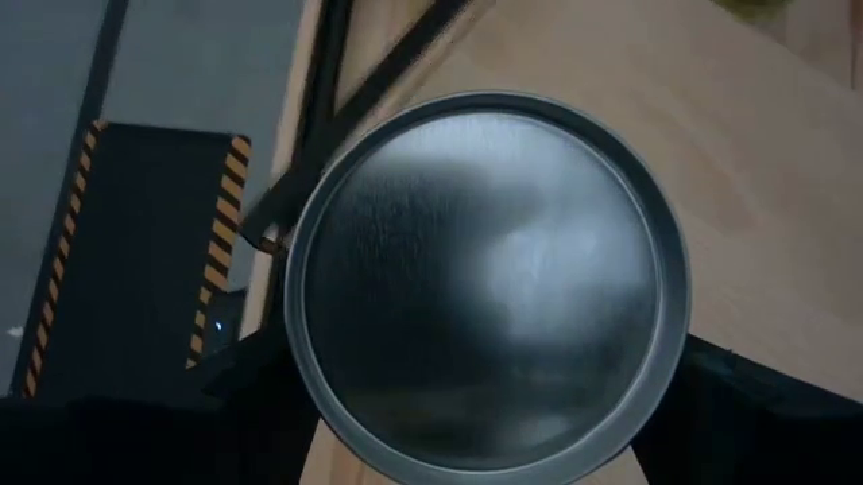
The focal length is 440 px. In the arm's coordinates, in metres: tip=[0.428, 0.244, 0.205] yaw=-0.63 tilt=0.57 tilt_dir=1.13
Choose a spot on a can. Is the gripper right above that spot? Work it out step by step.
Can: at (487, 282)
Where the gripper would land: (474, 322)
Error right in the picture ≈ 0.004 m
Error up in the picture ≈ 0.005 m
Picture right, in the arm's axes = (cos(yaw), sin(yaw)) = (cos(-0.63), sin(-0.63)) = (0.808, -0.589)
Picture up, in the arm's axes = (-sin(yaw), cos(yaw)) = (0.589, 0.808)
Move = error right × picture right + error up × picture up = 0.004 × (0.808, -0.589) + 0.005 × (0.589, 0.808) = (0.006, 0.002) m
Target = tip + move = (0.428, 0.244) + (0.006, 0.002) = (0.434, 0.246) m
Distance to move = √(0.006² + 0.002²) = 0.006 m
Lined up (within 0.02 m)? 0.006 < 0.02, so yes
